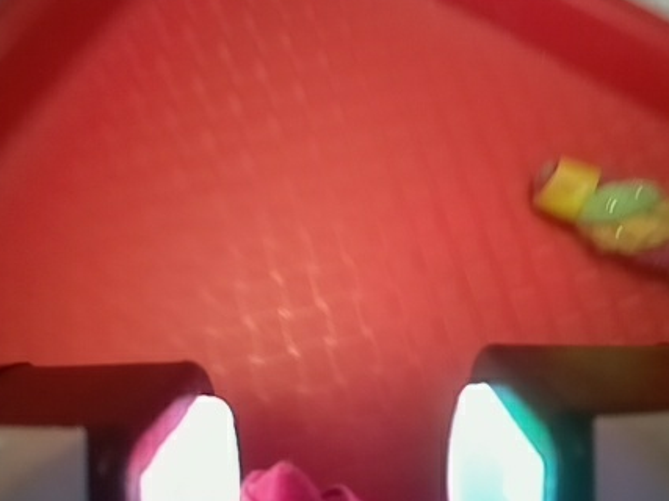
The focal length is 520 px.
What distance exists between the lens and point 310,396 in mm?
132

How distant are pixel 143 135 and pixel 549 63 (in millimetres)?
125

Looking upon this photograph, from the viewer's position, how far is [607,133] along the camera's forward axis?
0.149m

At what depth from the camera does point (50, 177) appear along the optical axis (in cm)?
14.4

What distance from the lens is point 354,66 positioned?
0.506ft

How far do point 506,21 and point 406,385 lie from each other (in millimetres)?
112

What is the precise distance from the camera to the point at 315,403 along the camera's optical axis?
0.132 meters

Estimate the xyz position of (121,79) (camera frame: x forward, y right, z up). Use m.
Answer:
(0.151, -0.065, 0.052)

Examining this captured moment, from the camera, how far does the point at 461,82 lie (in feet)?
0.503

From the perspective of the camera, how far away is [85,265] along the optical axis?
0.455ft

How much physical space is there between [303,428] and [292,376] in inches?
0.50

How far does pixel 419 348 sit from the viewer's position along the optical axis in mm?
135

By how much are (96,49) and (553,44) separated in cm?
14.0

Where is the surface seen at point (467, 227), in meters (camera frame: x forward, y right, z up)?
(0.143, 0.037, 0.006)

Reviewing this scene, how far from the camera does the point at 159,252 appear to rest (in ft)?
0.460

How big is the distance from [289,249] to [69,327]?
0.201ft

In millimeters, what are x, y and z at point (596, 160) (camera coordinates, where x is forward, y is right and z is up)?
(147, 76, 26)

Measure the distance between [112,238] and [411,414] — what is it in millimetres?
92
